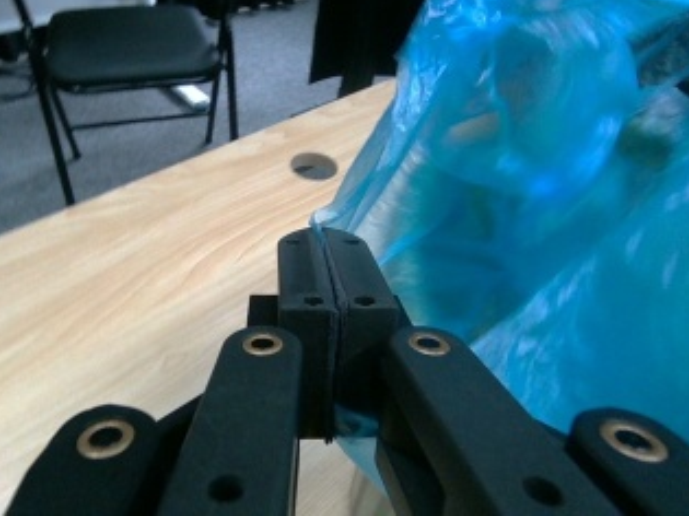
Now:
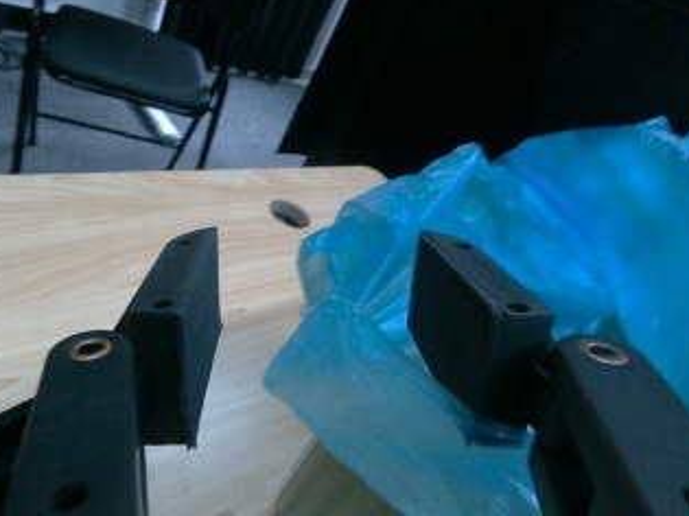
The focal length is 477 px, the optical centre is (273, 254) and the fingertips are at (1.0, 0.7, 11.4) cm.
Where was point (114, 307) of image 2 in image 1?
[151, 329]
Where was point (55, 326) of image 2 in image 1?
[98, 367]
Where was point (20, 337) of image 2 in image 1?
[68, 389]
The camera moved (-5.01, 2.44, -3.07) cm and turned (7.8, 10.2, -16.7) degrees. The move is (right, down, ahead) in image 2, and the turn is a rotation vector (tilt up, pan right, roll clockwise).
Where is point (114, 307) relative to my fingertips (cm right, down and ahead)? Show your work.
Same point in image 1: (151, 329)
Lens distortion: small
Corrected for the turn = (151, 329) rotated by (-7.8, -10.2, 16.7) degrees = (23, 349)
Shift in x = 23 − 114 = -91 px
Pixels from centre = 23 − 273 = -250 px
Depth = (focal length × move right − pixels from centre × move ahead) ÷ shift = (477 × (-5.01) − (-250) × (-3.07)) ÷ (-91) = (-2389.77 − 767.5) ÷ (-91) = -3157.27 ÷ (-91) = 34.7 cm
Right of the camera = (x − centre x) × depth ÷ focal length = (114 − 273) × 34.7 ÷ 477 = -11.6 cm
Down from the camera = (y − centre y) × depth ÷ focal length = (307 − 254) × 34.7 ÷ 477 = 3.9 cm
Offset = (right, down, depth) − fingertips = (-11.6, 3.9, 34.7) − (1.0, 0.7, 11.4) = (-12.6, 3.2, 23.3) cm
Would the fingertips close on that exact spot? no
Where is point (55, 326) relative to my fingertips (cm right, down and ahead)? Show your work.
Same point in image 1: (98, 367)
Lens distortion: small
Corrected for the turn = (98, 367) rotated by (-7.8, -10.2, 16.7) degrees = (-54, 375)
Shift in x = -54 − 55 = -109 px
Pixels from centre = -54 − 273 = -327 px
Depth = (focal length × move right − pixels from centre × move ahead) ÷ shift = (477 × (-5.01) − (-327) × (-3.07)) ÷ (-109) = (-2389.77 − 1003.89) ÷ (-109) = -3393.66 ÷ (-109) = 31.1 cm
Right of the camera = (x − centre x) × depth ÷ focal length = (55 − 273) × 31.1 ÷ 477 = -14.2 cm
Down from the camera = (y − centre y) × depth ÷ focal length = (326 − 254) × 31.1 ÷ 477 = 4.7 cm
Offset = (right, down, depth) − fingertips = (-14.2, 4.7, 31.1) − (1.0, 0.7, 11.4) = (-15.2, 4.0, 19.7) cm
Would the fingertips close on that exact spot? no
